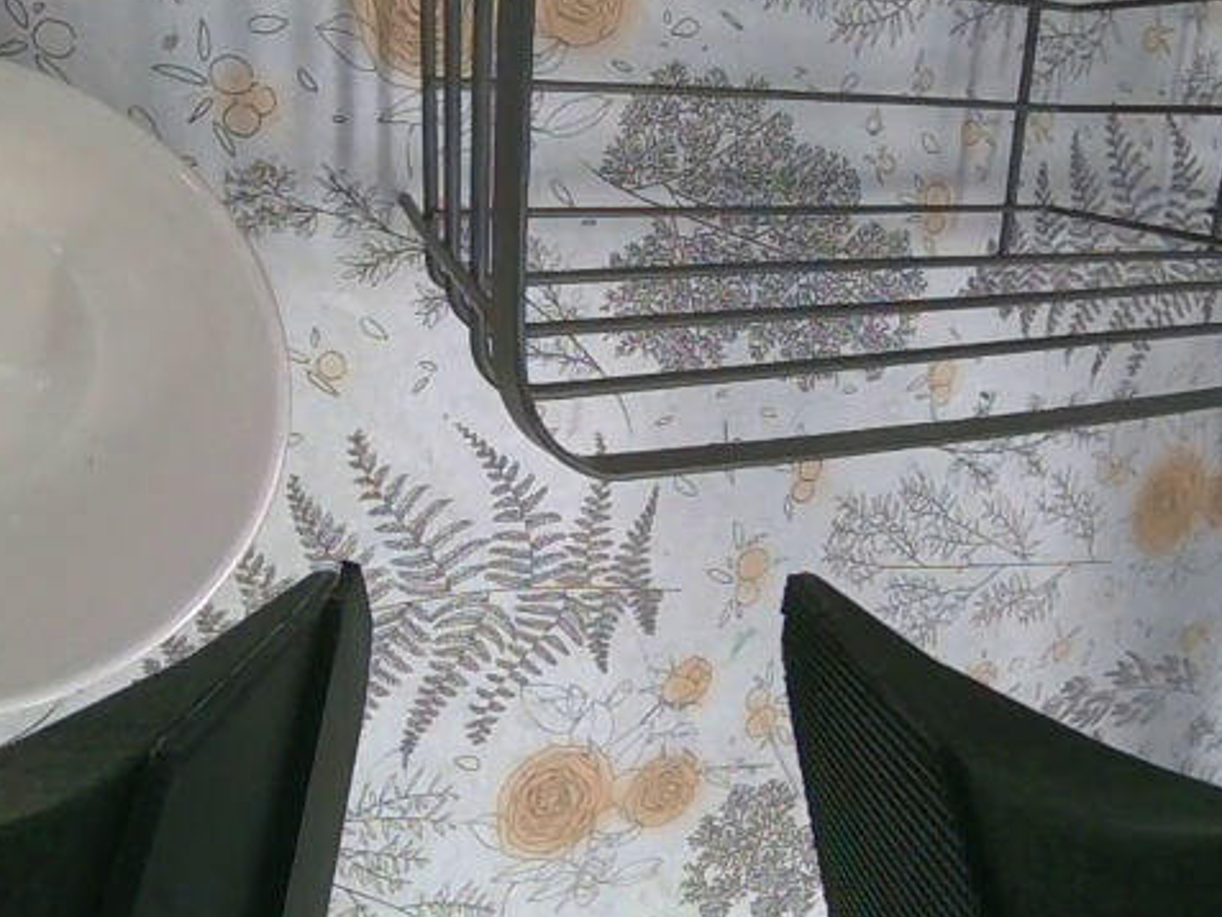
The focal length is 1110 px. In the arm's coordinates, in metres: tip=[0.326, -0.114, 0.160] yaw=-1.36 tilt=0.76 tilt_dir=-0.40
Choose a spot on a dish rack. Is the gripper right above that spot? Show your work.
Dish rack: at (672, 293)
Spot straight below the gripper: (292, 378)
Gap right in the image ≈ 0.111 m
Gap up in the image ≈ 0.015 m
Image right, in the arm's axes = (cos(yaw), sin(yaw)) = (cos(-1.36), sin(-1.36)) = (0.209, -0.978)
Image up, in the arm's axes = (-sin(yaw), cos(yaw)) = (0.978, 0.209)
Move = gap right · image right + gap up · image up = 0.111 · (0.209, -0.978) + 0.015 · (0.978, 0.209) = (0.038, -0.105) m
New position = tip + move = (0.326, -0.114) + (0.038, -0.105) = (0.364, -0.219) m
Length of the move = √(0.038² + (-0.105)²) = 0.112 m
Lined up (within 0.02 m)? 0.112 ≥ 0.02, so no
